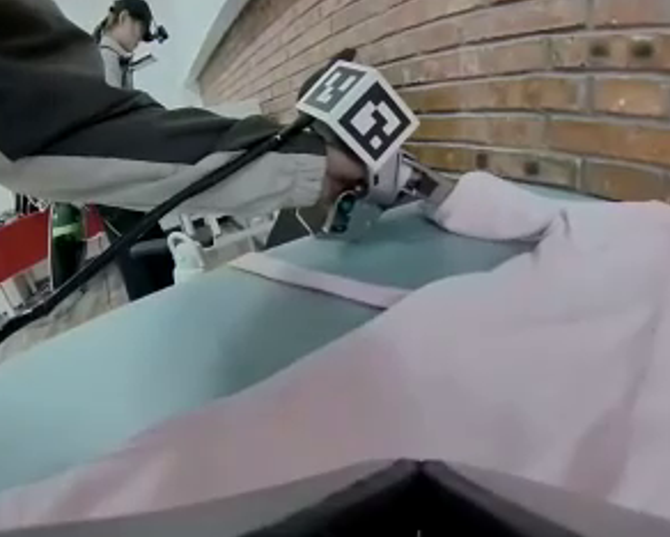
Question: What's the spatial distance between the spot at (386, 444) and the spot at (331, 427) (cm)? Round it.
Answer: Roughly 3 centimetres.

Question: How far does the spot at (510, 47) lie from the point of view of this shot (cm)? Round it.
Answer: Roughly 45 centimetres.

Question: Give the depth of the spot at (386, 444) relative to the camera. Measure in cm. Round it.
Answer: Roughly 14 centimetres.

Question: please estimate depth for the spot at (482, 437)
Measure in cm. Round it.
Answer: Roughly 13 centimetres.

